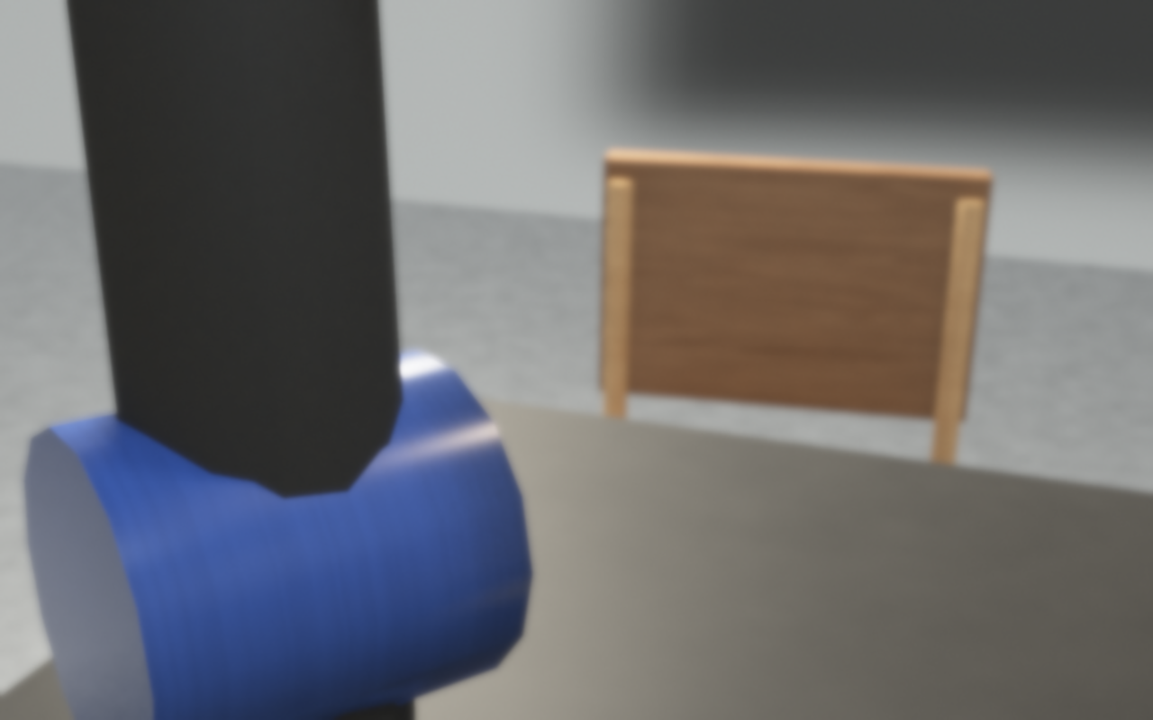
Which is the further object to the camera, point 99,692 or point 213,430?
point 99,692

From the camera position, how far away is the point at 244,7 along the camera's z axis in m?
0.33

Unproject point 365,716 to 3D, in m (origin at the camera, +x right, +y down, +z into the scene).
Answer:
(-0.062, 0.104, 0.403)

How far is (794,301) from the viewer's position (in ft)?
5.07

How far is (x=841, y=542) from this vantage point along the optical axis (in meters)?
0.80

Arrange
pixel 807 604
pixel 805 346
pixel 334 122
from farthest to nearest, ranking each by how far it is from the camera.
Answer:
pixel 805 346
pixel 807 604
pixel 334 122

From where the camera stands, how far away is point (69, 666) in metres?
0.41

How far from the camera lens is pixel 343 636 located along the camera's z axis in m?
0.37

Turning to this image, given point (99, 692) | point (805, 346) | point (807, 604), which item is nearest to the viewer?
point (99, 692)

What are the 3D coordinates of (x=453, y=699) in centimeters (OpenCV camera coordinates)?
(-5.7, 15.8, 64.0)

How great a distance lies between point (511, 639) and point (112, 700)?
115mm

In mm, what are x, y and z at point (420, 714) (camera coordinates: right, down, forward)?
(-71, 162, 628)

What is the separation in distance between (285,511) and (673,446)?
1.910ft

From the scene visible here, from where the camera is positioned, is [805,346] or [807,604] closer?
[807,604]

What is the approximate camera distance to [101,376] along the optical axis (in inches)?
130.11

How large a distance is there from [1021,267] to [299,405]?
4.30m

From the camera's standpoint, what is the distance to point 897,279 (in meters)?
1.51

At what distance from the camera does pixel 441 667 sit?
40.5cm

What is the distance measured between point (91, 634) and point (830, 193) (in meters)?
1.22

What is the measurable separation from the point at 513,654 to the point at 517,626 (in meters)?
0.27

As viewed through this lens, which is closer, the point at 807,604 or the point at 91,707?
the point at 91,707

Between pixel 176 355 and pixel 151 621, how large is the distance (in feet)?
0.22

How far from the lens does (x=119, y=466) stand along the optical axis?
35.8 centimetres
